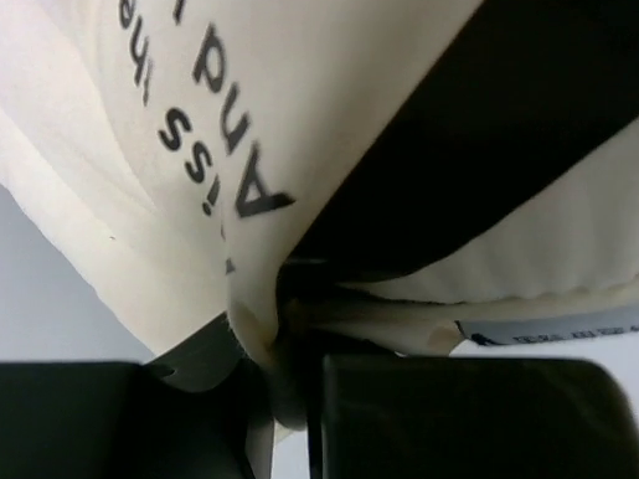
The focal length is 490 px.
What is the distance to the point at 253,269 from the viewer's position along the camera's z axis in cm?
7.8

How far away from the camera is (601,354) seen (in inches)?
6.83

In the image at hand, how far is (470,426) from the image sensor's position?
0.032 m

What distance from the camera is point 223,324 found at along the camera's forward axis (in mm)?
99

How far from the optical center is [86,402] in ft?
0.107

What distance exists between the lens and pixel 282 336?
8.6 centimetres

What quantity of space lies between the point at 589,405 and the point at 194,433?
3.8 centimetres

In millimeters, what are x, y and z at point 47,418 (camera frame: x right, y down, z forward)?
(-18, 12, 32)

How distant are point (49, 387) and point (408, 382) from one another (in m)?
0.025

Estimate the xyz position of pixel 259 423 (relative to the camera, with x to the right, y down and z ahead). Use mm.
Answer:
(-11, 34, 89)

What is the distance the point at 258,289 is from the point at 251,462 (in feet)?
0.090

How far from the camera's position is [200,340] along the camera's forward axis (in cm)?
9.1

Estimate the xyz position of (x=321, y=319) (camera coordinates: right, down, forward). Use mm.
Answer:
(0, 15, 92)

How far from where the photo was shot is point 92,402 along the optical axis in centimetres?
3.3

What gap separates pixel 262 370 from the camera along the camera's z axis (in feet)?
0.284

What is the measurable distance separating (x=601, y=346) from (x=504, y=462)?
0.168 metres

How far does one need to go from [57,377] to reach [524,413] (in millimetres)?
32
